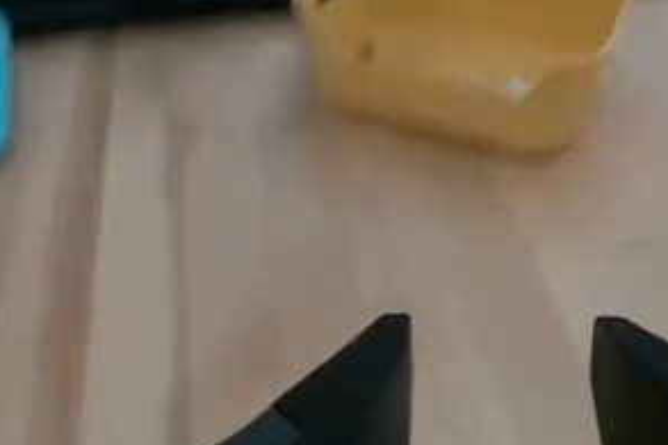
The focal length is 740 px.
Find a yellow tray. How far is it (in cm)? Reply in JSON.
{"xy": [468, 26], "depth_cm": 54.3}
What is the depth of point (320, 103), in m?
0.494
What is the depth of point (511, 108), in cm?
44.3
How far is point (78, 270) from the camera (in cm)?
37.9
